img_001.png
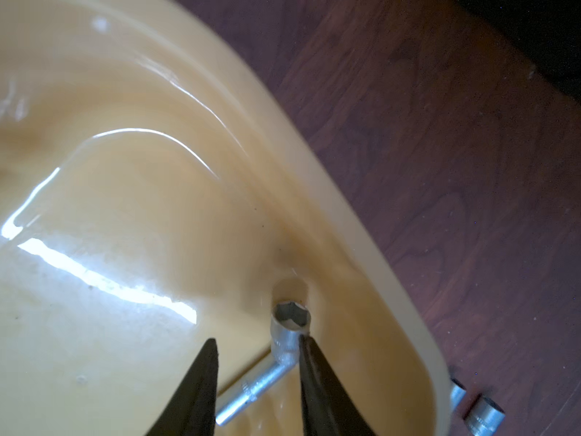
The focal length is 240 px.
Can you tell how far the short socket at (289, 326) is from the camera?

approximately 11.3 cm

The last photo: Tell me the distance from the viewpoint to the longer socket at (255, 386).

approximately 12.4 cm

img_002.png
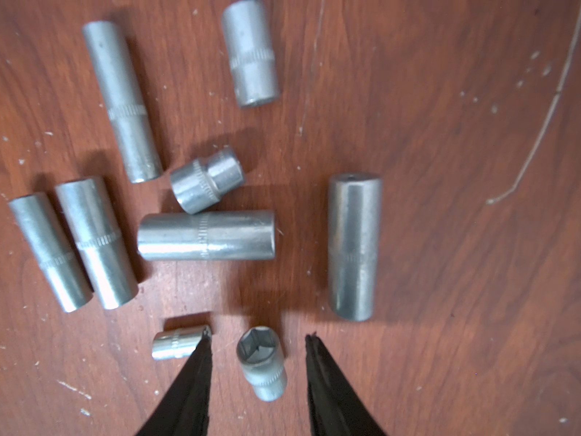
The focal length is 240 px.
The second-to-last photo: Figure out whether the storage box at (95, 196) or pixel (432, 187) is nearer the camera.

the storage box at (95, 196)

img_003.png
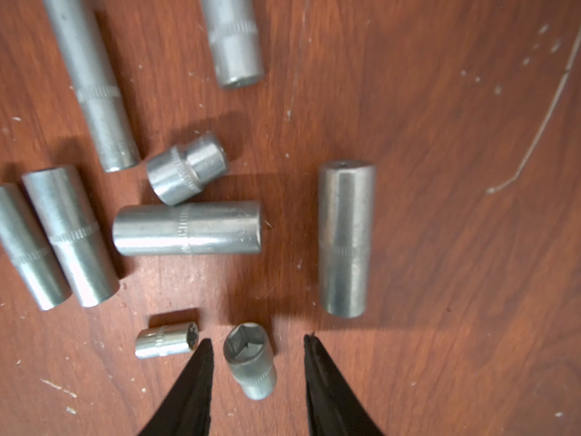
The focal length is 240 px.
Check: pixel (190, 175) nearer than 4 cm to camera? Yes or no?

no

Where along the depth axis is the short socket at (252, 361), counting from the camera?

approximately 8.8 cm

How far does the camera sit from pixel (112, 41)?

approximately 6.9 cm

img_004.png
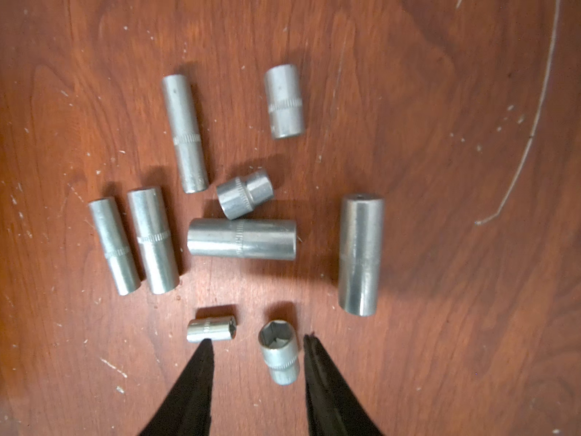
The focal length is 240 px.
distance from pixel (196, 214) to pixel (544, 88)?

approximately 14.6 cm

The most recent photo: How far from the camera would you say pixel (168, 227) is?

approximately 11.2 cm

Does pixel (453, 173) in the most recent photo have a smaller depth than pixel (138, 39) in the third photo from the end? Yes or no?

no

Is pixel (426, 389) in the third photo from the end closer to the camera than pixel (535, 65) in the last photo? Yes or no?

no

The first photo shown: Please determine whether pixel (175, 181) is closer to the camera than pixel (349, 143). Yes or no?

yes

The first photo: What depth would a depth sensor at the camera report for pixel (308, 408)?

approximately 8.3 cm

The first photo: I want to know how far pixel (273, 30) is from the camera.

approximately 9.7 cm

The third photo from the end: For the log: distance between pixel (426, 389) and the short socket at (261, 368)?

approximately 7.9 cm

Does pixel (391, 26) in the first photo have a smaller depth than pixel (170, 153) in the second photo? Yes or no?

no

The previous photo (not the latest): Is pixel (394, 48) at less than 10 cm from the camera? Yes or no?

yes

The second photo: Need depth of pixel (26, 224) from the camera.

approximately 8.0 cm

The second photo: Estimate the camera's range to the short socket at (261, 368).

approximately 9.2 cm

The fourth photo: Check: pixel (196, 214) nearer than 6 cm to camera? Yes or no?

no

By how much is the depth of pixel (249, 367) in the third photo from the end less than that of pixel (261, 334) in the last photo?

2.5 cm

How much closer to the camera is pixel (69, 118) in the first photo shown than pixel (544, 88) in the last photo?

2.1 cm

